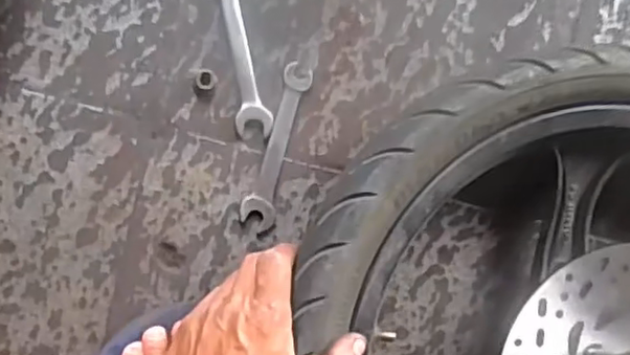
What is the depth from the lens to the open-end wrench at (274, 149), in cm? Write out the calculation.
Edge pixels: (302, 65), (257, 233)
True span parallel to the image plane ≈ 12.9 cm
Span in the image = √((302 − 257)² + (233 − 65)²) = 174 px
Focal length ≈ 670 px
Depth = focal length × true span / span in the image = 670 × 12.9 / 174 = 49.7 cm
